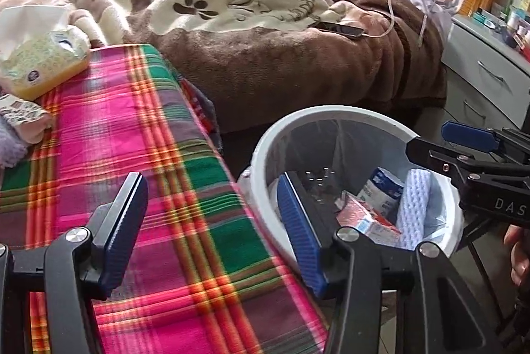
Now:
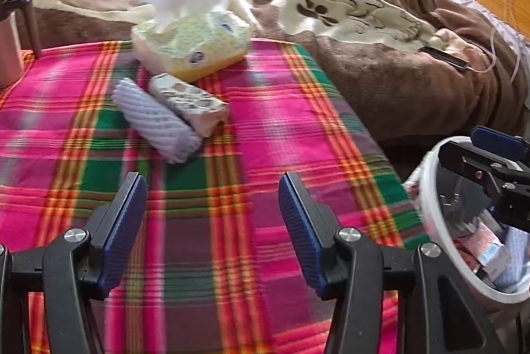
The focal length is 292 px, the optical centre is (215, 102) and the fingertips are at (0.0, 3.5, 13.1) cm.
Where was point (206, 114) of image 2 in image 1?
[26, 124]
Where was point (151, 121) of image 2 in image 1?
out of view
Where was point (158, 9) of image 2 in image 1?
[0, 40]
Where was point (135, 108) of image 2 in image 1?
out of view
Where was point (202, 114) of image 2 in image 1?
[22, 124]
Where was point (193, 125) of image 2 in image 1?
[19, 135]
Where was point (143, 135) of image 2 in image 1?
out of view
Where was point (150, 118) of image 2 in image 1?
out of view
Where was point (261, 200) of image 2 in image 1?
[67, 193]
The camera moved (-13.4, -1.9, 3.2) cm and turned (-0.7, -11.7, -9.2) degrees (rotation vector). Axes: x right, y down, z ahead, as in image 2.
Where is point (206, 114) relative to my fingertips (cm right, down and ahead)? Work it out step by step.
Match in image 1: (26, 124)
Lens distortion: too large to triangulate
Estimated depth: about 26.9 cm
Right of the camera = (x - centre x) * depth / focal length = (206 - 215) * 26.9 / 292 = -0.8 cm
Down from the camera = (y - centre y) * depth / focal length = (114 - 102) * 26.9 / 292 = 1.1 cm
From the fingertips = (right, down, depth) - fingertips = (-0.8, 1.1, 26.9) - (0.0, 3.5, 13.1) = (-0.8, -2.4, 13.8) cm
Between the fingers? no
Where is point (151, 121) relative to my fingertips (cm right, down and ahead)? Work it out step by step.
Match in image 1: out of view, so can't triangulate
Estimated depth: about 25.6 cm
Right of the camera = (x - centre x) * depth / focal length = (151 - 215) * 25.6 / 292 = -5.6 cm
Down from the camera = (y - centre y) * depth / focal length = (121 - 102) * 25.6 / 292 = 1.7 cm
From the fingertips = (right, down, depth) - fingertips = (-5.6, 1.7, 25.6) - (0.0, 3.5, 13.1) = (-5.6, -1.8, 12.5) cm
Between the fingers? no
